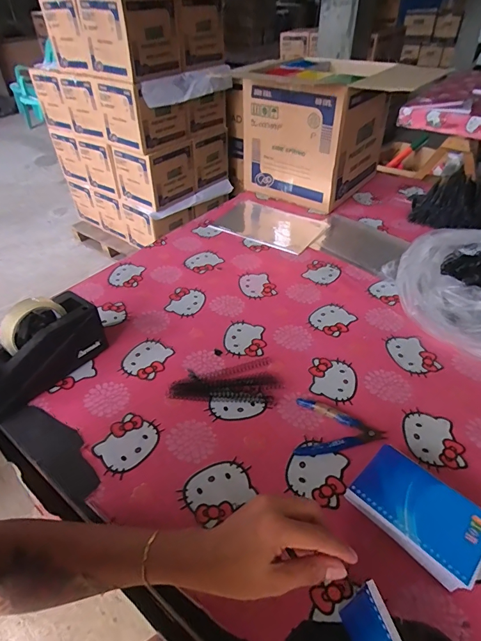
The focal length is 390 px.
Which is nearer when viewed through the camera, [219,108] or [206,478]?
[206,478]

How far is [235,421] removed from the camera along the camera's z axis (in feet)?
1.82

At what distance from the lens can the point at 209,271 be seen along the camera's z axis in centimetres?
85.3

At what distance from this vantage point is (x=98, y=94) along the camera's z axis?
202.3cm

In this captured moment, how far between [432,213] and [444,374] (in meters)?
0.52

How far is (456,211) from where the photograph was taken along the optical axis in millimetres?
918

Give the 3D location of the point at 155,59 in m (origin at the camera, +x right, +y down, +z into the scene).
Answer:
(-0.424, -1.304, 1.948)

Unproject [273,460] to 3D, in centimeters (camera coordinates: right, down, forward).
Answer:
(4.3, 18.2, 50.6)

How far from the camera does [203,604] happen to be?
391mm

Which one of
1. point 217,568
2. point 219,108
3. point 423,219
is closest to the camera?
point 217,568

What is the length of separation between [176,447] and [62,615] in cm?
101.3

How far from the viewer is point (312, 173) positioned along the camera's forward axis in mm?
1036

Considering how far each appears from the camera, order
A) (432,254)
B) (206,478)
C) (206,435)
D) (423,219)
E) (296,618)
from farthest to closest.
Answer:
(423,219) > (432,254) > (206,435) > (206,478) > (296,618)

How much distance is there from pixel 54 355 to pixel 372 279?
2.022 ft

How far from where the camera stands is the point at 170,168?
85.59 inches

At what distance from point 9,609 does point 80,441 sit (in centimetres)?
20.4

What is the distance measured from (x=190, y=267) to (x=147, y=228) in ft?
5.19

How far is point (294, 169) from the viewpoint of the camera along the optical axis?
3.490 feet

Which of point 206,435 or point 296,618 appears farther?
point 206,435

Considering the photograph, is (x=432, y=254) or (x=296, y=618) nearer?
(x=296, y=618)

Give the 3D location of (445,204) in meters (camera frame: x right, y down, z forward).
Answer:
(0.496, -0.281, 0.943)

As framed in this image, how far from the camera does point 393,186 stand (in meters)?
1.23

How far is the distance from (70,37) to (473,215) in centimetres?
226.8
